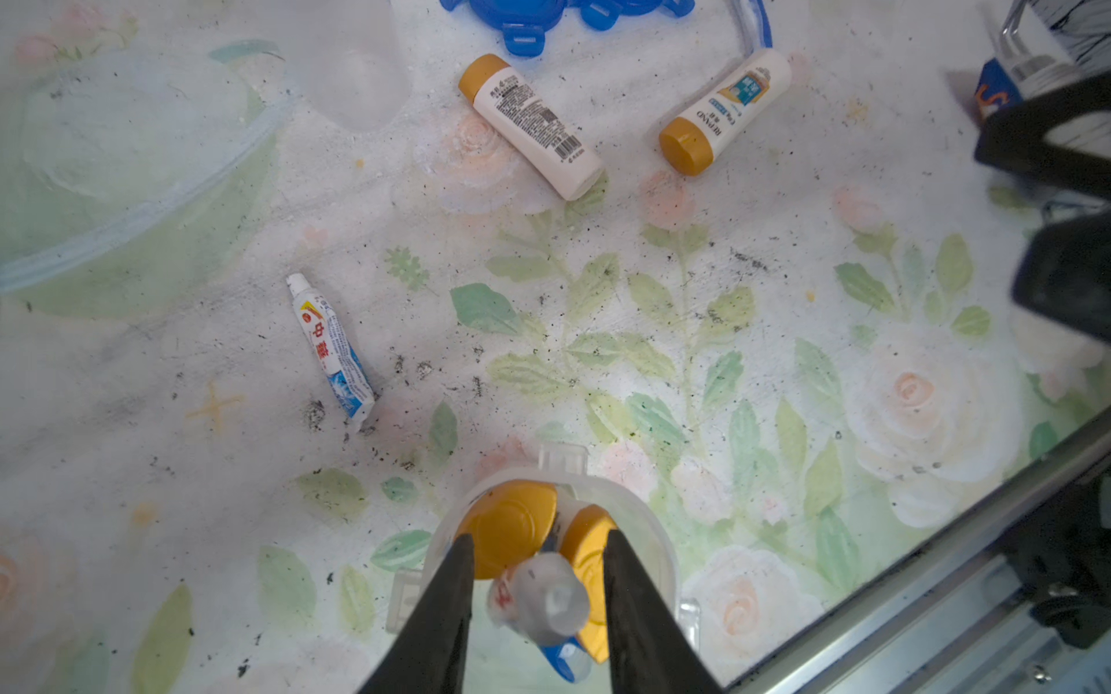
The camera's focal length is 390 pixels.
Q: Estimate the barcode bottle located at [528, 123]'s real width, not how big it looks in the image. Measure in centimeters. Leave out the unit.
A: 3.5
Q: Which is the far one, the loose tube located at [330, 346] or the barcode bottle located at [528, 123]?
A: barcode bottle
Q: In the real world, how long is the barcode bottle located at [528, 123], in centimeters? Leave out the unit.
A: 12.4
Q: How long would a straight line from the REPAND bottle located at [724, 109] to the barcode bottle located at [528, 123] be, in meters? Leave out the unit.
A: 0.149
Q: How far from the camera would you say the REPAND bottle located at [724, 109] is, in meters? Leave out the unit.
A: 0.293
